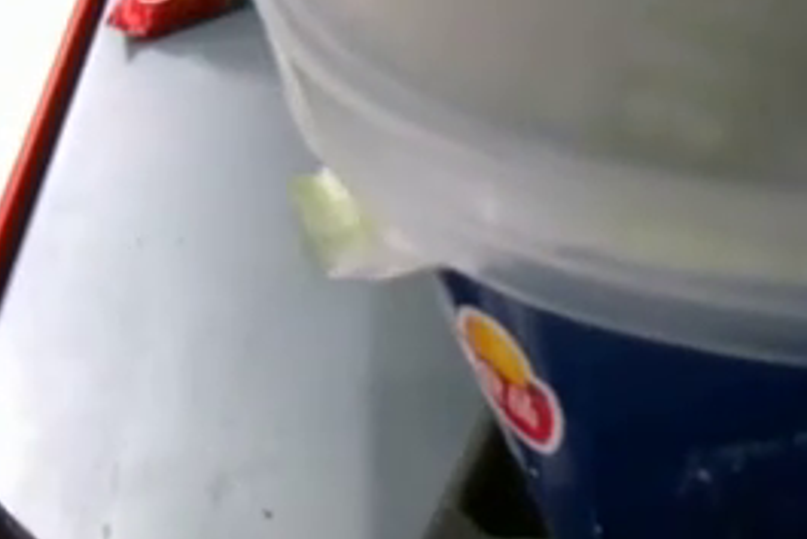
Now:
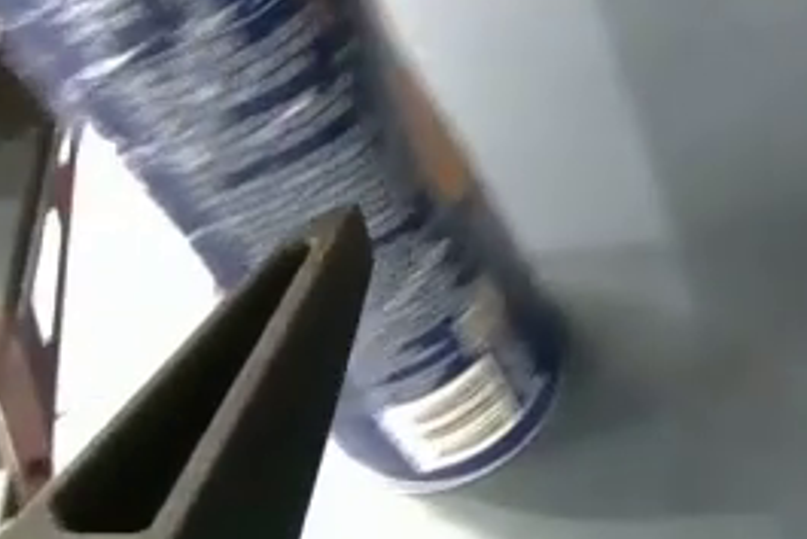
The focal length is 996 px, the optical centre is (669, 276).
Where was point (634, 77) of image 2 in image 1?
[387, 410]
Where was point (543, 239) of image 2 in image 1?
out of view
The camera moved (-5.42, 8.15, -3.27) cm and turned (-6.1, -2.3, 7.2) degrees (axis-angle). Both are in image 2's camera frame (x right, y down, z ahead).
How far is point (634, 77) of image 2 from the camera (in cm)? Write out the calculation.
In image 1: (387, 410)
Lens distortion: small
Without the rotation = (387, 410) rotated by (6.1, 2.3, -7.2) degrees = (444, 334)
Disparity in y = 334 - 77 = 257 px
Pixels from centre = 334 - 276 = 58 px
Depth = (focal length × move down - pixels from centre × move ahead) / disparity = (996 × 8.15 - 58 × (-3.27)) / 257 = (8117.4 - (-189.66)) / 257 = 8307.06 / 257 = 32.3 cm
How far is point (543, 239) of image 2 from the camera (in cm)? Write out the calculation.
In image 1: out of view, so can't triangulate
Estimated depth ≈ 28.9 cm
